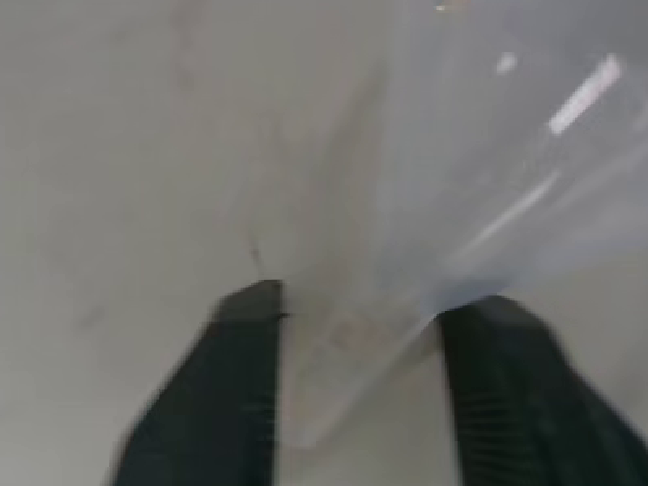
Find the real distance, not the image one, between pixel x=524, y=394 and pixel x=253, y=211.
About 4.7 centimeters.
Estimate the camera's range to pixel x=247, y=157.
About 9.6 centimeters.
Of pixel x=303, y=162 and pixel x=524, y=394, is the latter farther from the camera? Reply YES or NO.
NO.
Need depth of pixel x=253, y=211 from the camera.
About 9.7 centimeters.
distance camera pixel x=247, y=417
About 7.0 centimeters.
